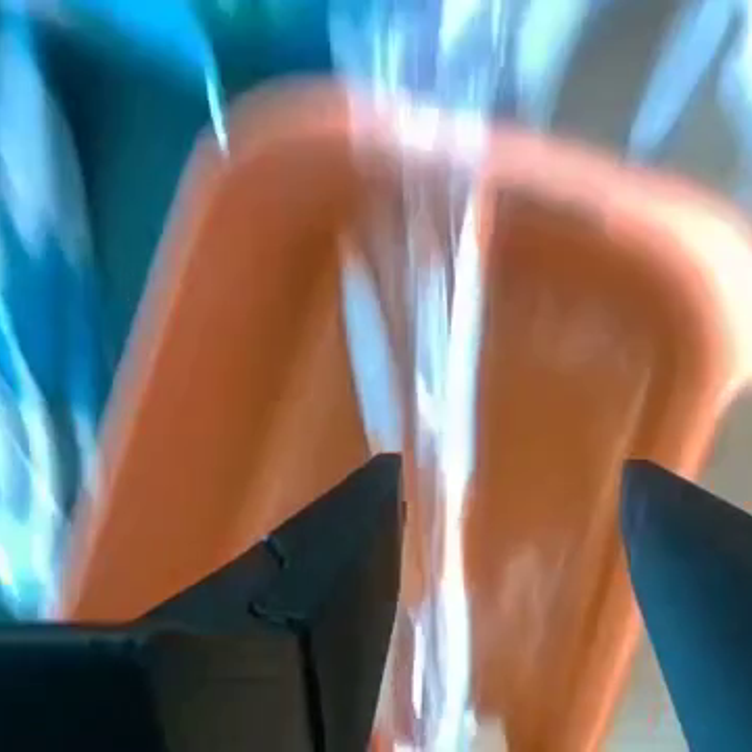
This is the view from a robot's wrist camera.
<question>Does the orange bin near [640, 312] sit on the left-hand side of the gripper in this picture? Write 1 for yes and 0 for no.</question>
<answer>0</answer>
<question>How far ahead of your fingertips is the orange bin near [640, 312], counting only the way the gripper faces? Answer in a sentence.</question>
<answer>In the pointing direction, the distance still to close between the jaws and the orange bin near [640, 312] is 11.0 centimeters.</answer>
